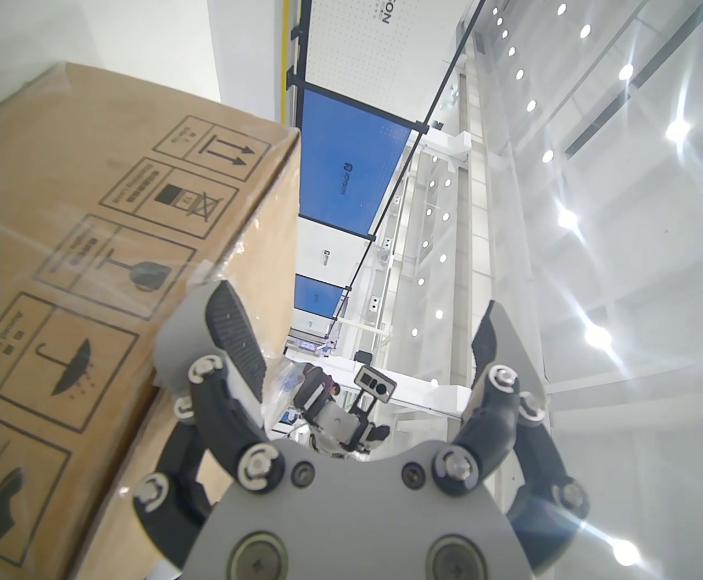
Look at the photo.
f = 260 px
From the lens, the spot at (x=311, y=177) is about 2.665 m away.
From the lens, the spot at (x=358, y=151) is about 2.325 m away.
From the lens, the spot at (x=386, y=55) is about 1.698 m away.
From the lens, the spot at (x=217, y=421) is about 0.068 m away.
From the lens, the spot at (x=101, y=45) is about 0.162 m away.
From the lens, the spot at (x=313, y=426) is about 0.360 m away.
